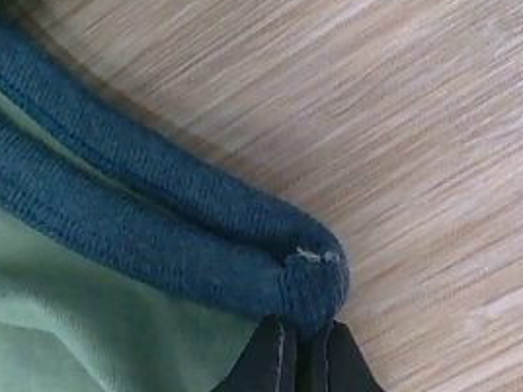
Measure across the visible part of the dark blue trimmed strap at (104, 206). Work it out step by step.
Physical size ~ 3.0 cm
Edge pixels: (76, 251), (152, 133)
Size in pixels = sqrt((152 - 76)**2 + (251 - 133)**2) = 140 px
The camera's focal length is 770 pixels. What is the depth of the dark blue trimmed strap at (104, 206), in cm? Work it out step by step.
Distance from the camera = focal length * physical size / size in pixels = 770 * 3.0 / 140 = 16.5 cm
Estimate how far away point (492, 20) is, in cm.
15.4
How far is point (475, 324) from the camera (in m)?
0.165
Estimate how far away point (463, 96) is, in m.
0.158
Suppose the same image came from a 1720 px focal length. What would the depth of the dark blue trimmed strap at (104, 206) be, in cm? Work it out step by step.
Distance from the camera = focal length * physical size / size in pixels = 1720 * 3.0 / 140 = 36.9 cm
